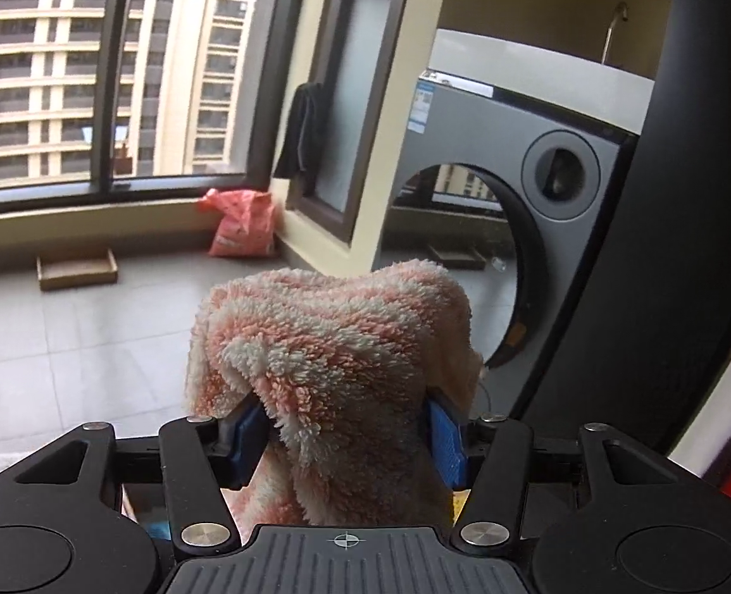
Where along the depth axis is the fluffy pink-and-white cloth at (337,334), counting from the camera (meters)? roughly 0.130 m
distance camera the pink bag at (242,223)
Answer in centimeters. roughly 174.8 cm
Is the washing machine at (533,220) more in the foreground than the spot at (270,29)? yes
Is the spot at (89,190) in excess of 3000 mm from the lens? no
